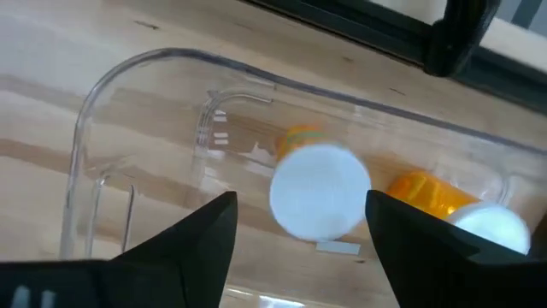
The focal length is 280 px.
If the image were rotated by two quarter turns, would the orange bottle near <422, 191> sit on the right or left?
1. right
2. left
2.
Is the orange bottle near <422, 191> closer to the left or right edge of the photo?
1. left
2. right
2.
